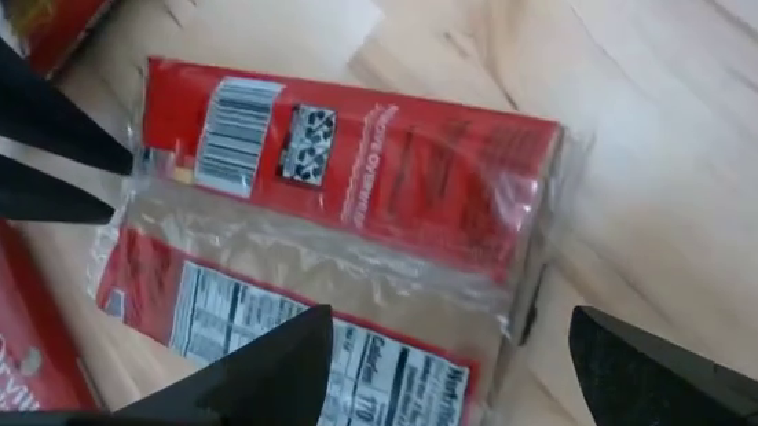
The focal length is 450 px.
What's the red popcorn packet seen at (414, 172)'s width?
about 4 cm
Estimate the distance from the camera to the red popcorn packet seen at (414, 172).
about 12 cm
